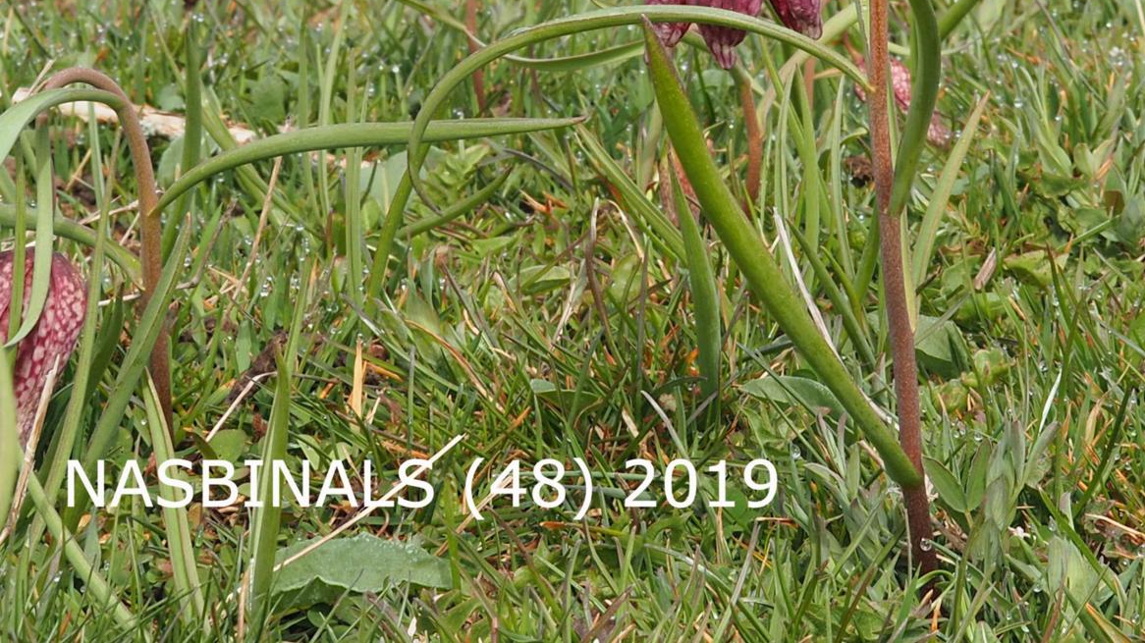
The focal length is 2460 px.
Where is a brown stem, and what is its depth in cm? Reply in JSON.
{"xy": [879, 71], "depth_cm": 36.7}
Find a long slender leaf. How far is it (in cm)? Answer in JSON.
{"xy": [765, 262], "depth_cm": 35.6}
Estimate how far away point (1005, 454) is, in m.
0.393
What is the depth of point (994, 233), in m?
0.472
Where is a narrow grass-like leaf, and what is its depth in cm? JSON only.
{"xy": [604, 25], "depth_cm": 36.0}
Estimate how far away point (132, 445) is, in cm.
42.2
